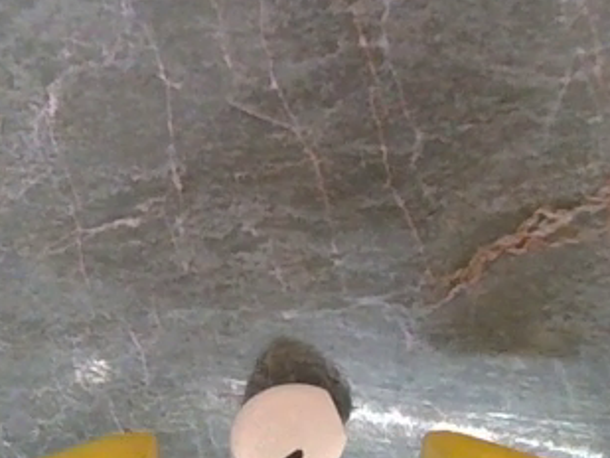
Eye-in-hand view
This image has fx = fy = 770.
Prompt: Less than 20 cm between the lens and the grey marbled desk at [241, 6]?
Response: Yes

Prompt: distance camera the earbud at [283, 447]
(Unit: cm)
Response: 10.7 cm

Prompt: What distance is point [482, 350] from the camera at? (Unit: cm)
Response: 10.8 cm

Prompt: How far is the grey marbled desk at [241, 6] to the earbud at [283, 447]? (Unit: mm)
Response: 59 mm

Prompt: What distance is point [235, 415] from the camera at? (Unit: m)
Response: 0.118 m

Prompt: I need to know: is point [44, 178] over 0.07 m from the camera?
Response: Yes

